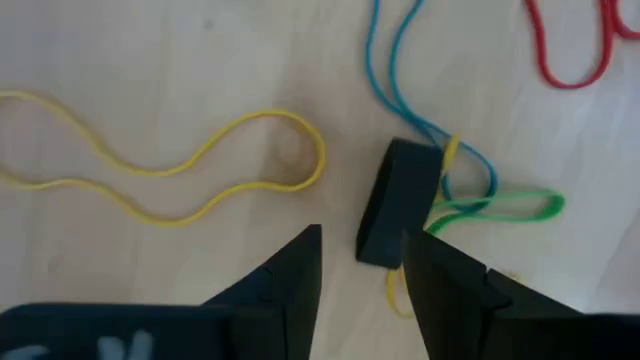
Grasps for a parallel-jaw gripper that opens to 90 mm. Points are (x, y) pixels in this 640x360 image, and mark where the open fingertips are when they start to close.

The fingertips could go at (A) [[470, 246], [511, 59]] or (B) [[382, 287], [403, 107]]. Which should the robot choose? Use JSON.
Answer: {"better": "B", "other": "misses"}

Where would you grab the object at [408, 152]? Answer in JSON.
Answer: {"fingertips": [[348, 191], [440, 215]]}

